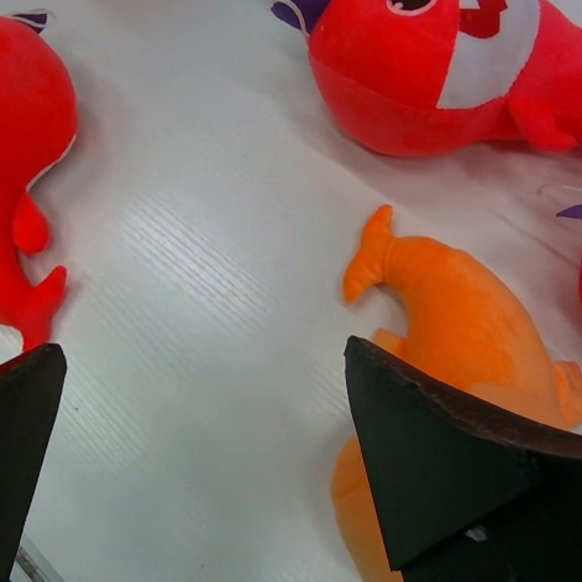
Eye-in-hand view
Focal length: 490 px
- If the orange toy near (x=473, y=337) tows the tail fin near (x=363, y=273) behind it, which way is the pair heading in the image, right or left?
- right
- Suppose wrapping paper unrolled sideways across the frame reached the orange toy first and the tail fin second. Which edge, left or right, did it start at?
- right
